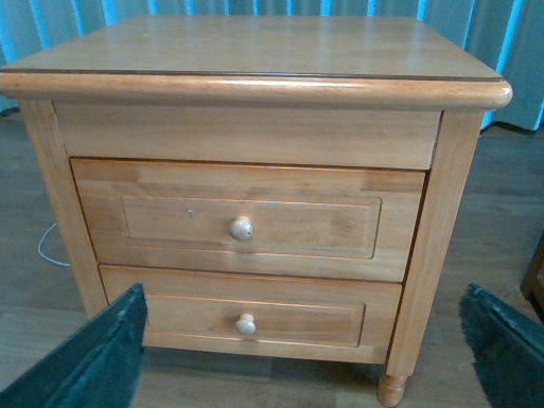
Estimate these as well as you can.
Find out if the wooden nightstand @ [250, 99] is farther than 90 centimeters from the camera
no
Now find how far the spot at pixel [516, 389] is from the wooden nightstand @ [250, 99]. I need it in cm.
33.3 centimeters or so.
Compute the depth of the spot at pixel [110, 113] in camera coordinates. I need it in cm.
The spot at pixel [110, 113] sits about 40.9 centimeters away.
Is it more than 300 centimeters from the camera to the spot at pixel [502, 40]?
no
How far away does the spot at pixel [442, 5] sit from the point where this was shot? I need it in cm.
Its depth is about 138.7 centimeters.
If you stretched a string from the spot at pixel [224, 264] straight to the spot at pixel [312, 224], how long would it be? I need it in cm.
Approximately 12.1 centimeters.
